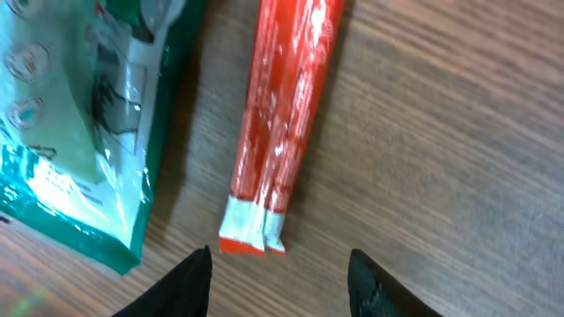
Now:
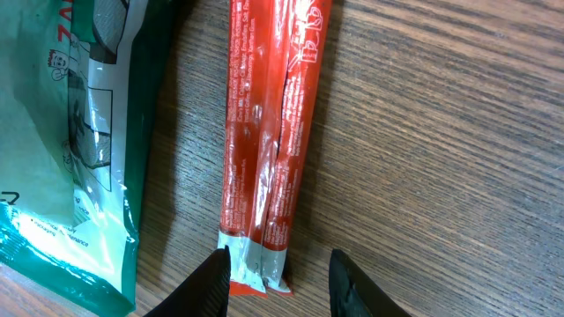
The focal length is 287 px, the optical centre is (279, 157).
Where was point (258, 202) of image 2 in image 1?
[266, 173]
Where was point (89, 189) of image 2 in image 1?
[107, 154]
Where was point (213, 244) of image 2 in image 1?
[219, 208]
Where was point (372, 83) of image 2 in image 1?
[365, 81]
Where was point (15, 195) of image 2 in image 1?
[53, 152]
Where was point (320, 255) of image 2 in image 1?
[311, 220]
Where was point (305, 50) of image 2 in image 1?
[317, 52]
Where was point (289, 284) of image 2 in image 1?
[284, 244]
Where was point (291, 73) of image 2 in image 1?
[303, 69]
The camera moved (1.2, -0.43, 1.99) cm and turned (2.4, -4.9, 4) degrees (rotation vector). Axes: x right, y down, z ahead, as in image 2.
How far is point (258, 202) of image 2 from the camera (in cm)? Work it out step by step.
In image 1: (266, 173)
Lens distortion: small
Corrected for the turn = (266, 173) rotated by (-2.4, 4.9, -4) degrees = (292, 185)
Shift in x = 292 − 258 = 34 px
Pixels from centre = 292 − 279 = 13 px
Depth = (focal length × move right − pixels from centre × move ahead) / shift = (287 × 1.2 − 13 × 1.99) / 34 = (344.4 − 25.87) / 34 = 318.53 / 34 = 9.4 cm
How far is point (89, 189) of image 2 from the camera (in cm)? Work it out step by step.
In image 1: (107, 154)
Lens distortion: small
Corrected for the turn = (107, 154) rotated by (-2.4, 4.9, -4) degrees = (139, 177)
Shift in x = 139 − 89 = 50 px
Pixels from centre = 139 − 279 = -140 px
Depth = (focal length × move right − pixels from centre × move ahead) / shift = (287 × 1.2 − (-140) × 1.99) / 50 = (344.4 − (-278.6)) / 50 = 623 / 50 = 12.5 cm
